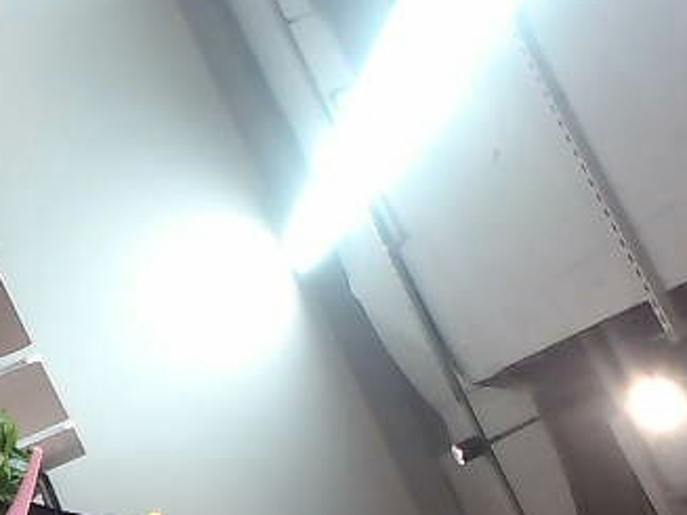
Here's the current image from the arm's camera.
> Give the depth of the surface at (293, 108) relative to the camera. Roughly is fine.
5.2 m.
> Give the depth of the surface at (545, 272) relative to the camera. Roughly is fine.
3.4 m.
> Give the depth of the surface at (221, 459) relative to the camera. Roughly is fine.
4.8 m.
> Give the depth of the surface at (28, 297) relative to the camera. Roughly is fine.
4.7 m.
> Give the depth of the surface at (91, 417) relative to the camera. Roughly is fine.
4.6 m.
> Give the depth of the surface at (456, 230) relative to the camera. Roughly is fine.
3.9 m.
